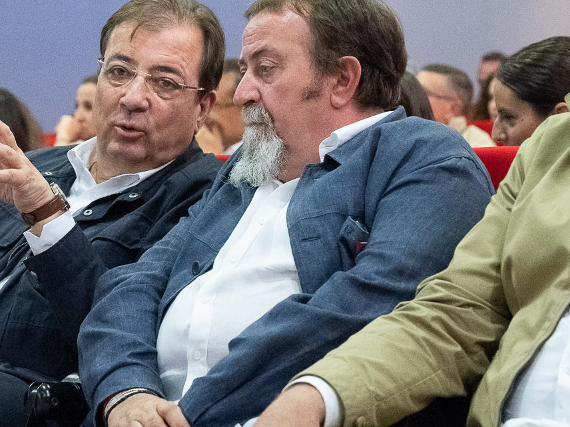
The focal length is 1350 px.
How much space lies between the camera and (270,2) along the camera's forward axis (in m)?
2.08

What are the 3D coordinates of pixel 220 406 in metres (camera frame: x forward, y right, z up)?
(1.77, -0.08, -0.25)

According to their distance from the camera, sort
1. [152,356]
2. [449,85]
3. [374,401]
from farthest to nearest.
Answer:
[449,85]
[152,356]
[374,401]

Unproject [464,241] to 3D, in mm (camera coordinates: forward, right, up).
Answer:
(1815, 234, -35)

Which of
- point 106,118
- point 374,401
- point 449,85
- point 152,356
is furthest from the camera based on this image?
point 449,85

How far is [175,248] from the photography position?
2.10 metres

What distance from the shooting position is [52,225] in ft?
6.70

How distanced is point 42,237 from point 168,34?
0.53m

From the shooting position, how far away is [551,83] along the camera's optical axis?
9.76 ft

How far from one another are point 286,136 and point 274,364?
40cm

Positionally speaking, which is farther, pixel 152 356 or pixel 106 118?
pixel 106 118

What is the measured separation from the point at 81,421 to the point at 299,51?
25.5 inches

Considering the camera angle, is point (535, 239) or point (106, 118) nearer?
point (535, 239)

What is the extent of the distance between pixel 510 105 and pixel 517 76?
7 centimetres

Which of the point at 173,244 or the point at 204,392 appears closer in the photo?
the point at 204,392

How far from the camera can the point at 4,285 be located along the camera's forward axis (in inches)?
86.4

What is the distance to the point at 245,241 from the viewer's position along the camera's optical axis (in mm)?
1971

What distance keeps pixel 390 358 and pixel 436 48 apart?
762cm

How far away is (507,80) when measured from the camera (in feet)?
10.0

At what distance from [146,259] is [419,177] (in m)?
0.48

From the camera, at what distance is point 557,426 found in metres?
1.57

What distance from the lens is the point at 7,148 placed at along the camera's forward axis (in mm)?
2028

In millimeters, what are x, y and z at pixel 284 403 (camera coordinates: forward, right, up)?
(1603, -2, -222)
